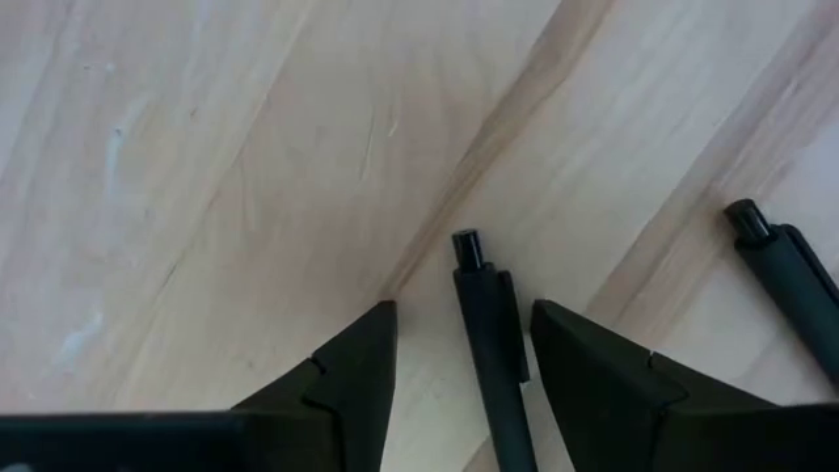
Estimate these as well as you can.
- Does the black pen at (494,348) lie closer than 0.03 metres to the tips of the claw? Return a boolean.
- True
